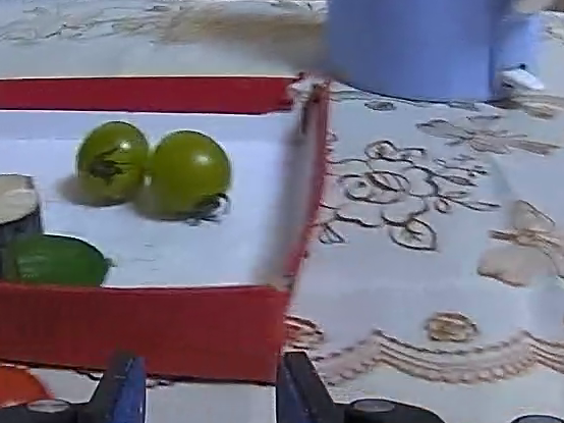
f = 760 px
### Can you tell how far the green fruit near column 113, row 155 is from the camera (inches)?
12.7in

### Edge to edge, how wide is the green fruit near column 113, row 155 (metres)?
0.031m

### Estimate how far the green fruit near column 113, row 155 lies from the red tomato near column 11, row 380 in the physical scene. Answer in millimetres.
135mm

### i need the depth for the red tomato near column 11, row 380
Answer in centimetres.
20.8cm

